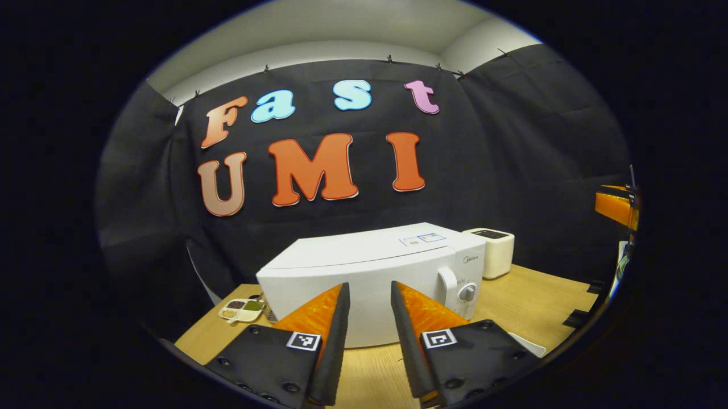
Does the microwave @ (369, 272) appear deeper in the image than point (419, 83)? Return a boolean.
false
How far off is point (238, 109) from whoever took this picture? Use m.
0.649 m
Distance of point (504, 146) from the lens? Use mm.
652 mm
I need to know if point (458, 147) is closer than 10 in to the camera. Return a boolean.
false
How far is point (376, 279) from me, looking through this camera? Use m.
0.252 m
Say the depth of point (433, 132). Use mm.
762 mm
